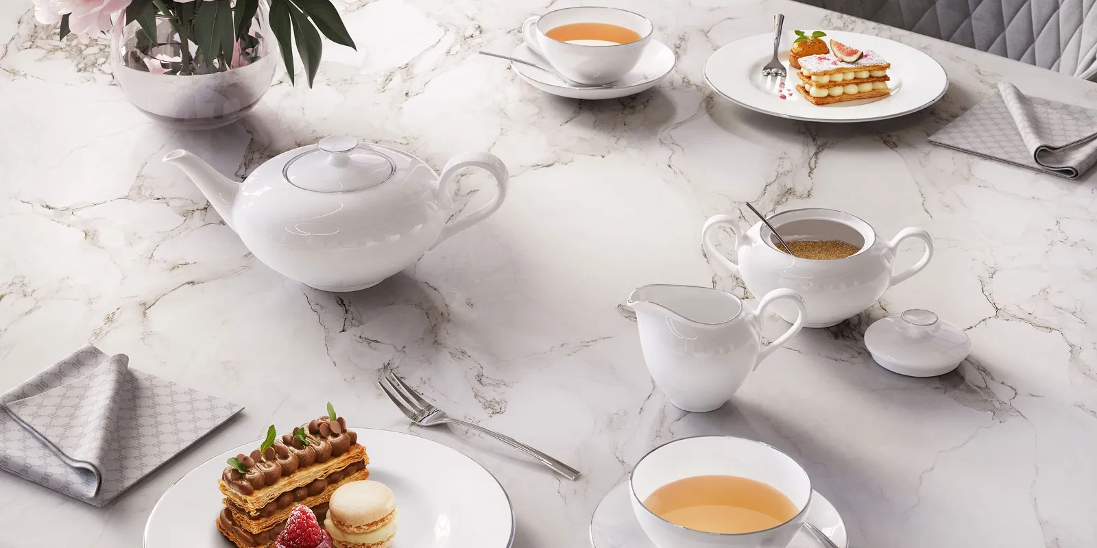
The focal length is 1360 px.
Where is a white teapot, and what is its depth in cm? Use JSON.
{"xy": [341, 208], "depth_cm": 94.1}
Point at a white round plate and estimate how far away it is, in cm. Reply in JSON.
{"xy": [768, 90], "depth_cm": 125.5}
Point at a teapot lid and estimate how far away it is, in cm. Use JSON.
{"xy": [339, 166], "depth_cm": 95.7}
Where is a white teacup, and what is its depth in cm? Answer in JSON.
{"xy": [588, 51], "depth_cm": 121.7}
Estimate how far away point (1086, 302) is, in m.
0.98
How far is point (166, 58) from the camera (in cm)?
113.6
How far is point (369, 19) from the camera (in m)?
1.47
